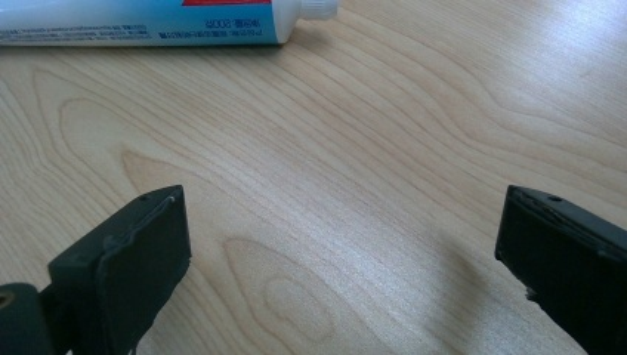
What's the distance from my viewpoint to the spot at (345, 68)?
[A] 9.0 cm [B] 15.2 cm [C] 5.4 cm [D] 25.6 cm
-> B
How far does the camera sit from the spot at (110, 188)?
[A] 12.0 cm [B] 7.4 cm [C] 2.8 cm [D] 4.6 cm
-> A
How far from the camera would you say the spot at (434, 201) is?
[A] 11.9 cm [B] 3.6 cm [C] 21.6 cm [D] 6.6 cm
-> A
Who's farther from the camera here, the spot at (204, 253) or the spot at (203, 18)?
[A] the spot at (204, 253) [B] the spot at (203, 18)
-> B
